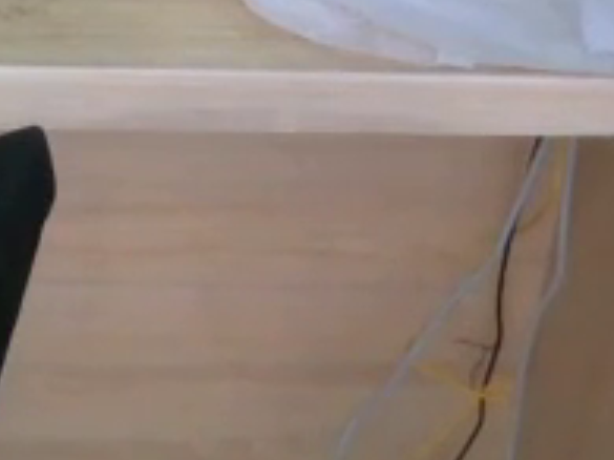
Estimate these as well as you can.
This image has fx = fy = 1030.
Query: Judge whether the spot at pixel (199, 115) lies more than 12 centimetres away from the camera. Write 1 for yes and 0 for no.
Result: 1
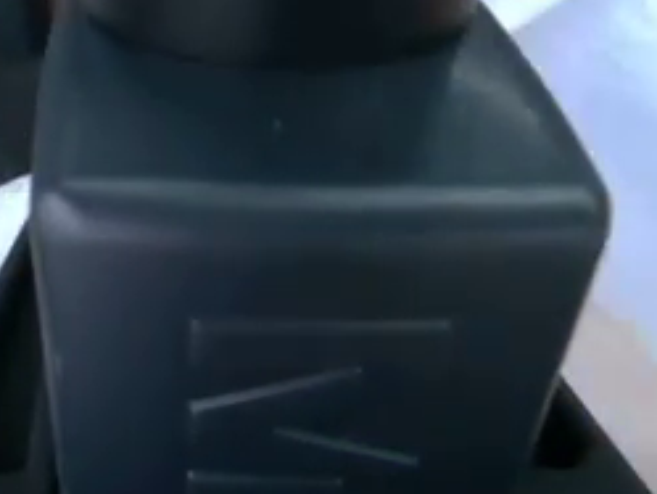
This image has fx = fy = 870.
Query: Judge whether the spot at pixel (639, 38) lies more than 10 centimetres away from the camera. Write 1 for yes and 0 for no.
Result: 1
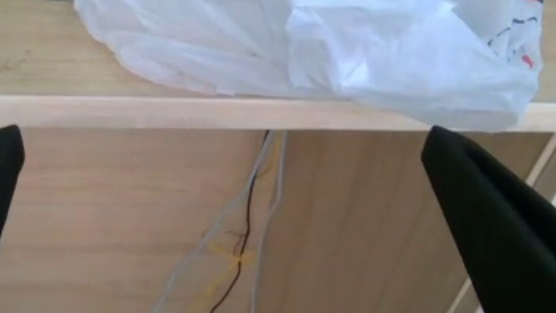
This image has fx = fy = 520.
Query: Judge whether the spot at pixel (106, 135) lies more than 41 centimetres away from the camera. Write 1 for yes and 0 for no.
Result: 1
